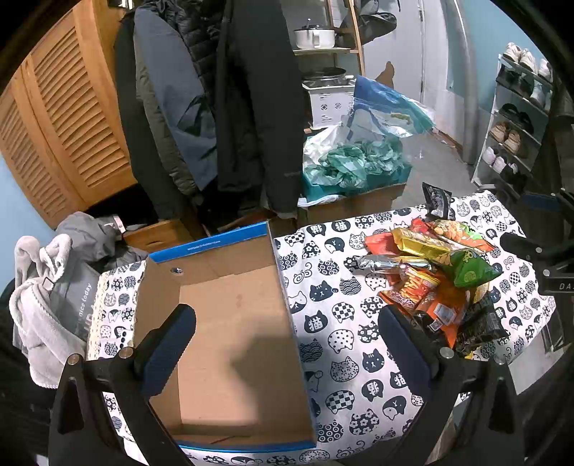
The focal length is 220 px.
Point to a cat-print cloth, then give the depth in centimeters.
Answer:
(341,322), 31.5 centimeters

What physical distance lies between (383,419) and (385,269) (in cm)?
23.7

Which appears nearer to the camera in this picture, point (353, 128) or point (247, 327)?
point (247, 327)

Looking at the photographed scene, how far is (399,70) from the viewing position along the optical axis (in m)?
1.141

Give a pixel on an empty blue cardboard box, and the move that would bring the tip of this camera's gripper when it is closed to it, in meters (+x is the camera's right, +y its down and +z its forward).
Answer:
(233,340), offset (-0.086, 0.129, 0.202)

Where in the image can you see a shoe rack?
[517,118]

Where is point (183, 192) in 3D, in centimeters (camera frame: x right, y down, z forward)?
(-31.2, -15.0, 60.7)

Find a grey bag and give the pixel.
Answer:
(47,305)

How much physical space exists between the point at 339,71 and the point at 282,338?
0.926 meters

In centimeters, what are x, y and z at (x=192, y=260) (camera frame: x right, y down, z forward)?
(-16.4, 3.4, 36.5)

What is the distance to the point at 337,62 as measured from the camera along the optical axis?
75.2cm

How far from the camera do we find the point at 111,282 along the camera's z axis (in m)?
0.433

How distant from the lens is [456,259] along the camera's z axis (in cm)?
25.4

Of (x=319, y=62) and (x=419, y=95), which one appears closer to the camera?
(x=319, y=62)

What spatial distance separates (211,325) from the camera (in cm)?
35.6

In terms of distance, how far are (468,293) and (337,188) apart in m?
0.406

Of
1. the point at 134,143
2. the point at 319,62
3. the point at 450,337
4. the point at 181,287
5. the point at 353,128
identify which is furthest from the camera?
the point at 319,62

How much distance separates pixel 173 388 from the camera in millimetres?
269

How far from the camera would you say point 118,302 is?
1.334ft

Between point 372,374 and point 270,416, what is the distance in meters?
0.161

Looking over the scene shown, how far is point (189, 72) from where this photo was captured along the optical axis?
409mm
